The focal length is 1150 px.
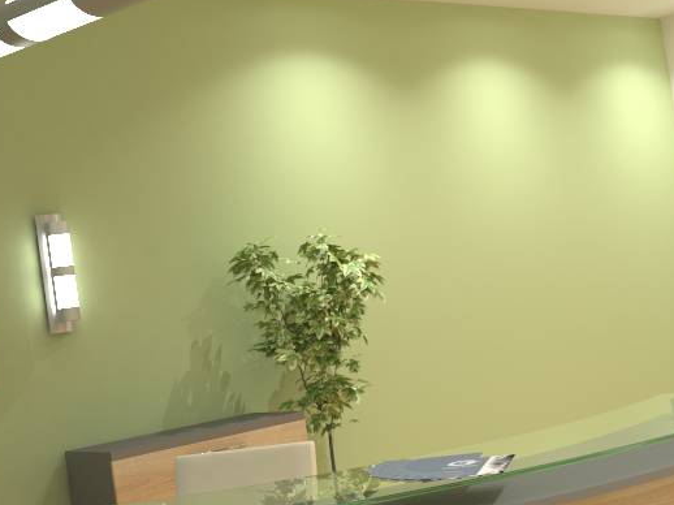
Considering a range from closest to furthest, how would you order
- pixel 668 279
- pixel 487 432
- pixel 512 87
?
pixel 487 432
pixel 512 87
pixel 668 279

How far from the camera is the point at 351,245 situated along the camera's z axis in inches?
269

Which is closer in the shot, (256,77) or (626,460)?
(626,460)

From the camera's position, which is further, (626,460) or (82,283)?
(82,283)

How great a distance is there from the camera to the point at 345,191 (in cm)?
687

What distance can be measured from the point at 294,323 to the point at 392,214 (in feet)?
4.16

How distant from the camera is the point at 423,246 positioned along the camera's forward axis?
722 centimetres

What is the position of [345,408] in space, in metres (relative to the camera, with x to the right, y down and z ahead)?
(0.05, 0.90, 6.65)

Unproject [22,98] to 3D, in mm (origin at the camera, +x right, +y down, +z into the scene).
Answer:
(-1541, -756, 5610)

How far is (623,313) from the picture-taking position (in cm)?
841

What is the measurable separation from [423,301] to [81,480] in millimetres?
2601

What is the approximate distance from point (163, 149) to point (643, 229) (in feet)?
13.6

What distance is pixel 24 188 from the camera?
219 inches

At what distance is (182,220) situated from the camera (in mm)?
6111

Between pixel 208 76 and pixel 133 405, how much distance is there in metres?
1.86

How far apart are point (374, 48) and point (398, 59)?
21 cm

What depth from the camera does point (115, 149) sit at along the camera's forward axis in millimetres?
5906

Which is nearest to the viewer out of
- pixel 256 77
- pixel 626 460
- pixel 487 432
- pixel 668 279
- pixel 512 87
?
pixel 626 460

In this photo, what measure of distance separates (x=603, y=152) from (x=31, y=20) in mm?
6300

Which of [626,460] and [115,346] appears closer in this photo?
[626,460]

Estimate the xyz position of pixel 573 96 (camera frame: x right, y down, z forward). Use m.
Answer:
(1.69, -1.12, 8.36)

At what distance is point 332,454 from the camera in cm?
610

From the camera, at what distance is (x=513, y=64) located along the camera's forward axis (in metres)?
7.99
